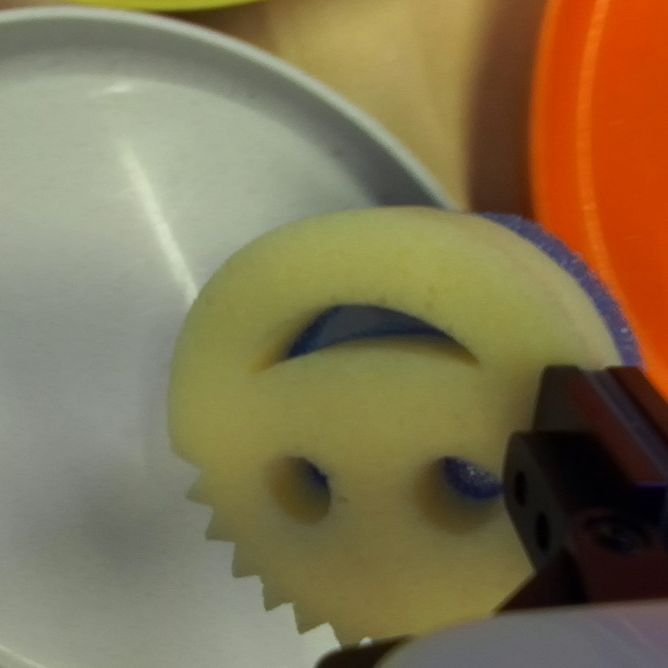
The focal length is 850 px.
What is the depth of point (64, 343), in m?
0.27
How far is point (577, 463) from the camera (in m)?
0.13
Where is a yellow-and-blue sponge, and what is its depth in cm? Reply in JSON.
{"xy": [377, 414], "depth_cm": 16.5}
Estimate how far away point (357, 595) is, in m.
0.18
